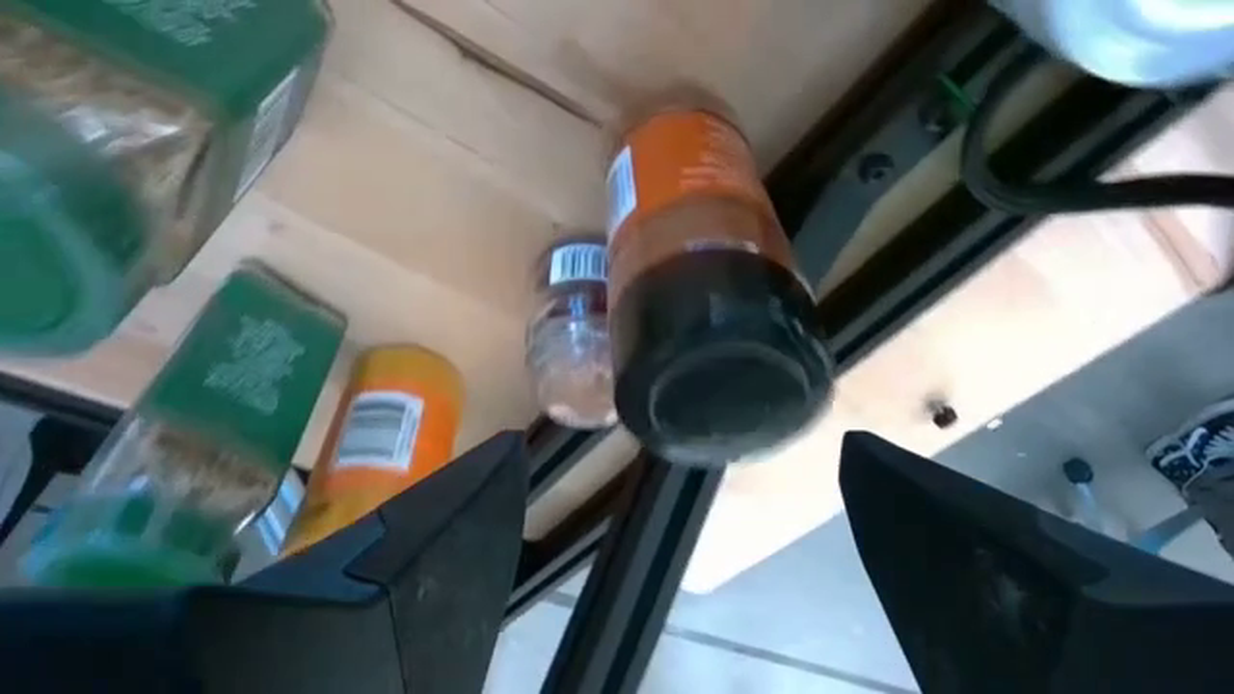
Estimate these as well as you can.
### If y grows downward from the top of the photo, does the green-lidded jar at (186, 471) have a smaller y than the spice jar at (722, 365)?
No

### A person stands in front of the camera, facing it. Which of their hands, left or right, is nearer to the green-lidded jar at (186, 471)?
Right

### Tapping the green-lidded jar at (186, 471) on its left edge sends it which way, away from the centre or toward the centre of the image?
Toward the centre

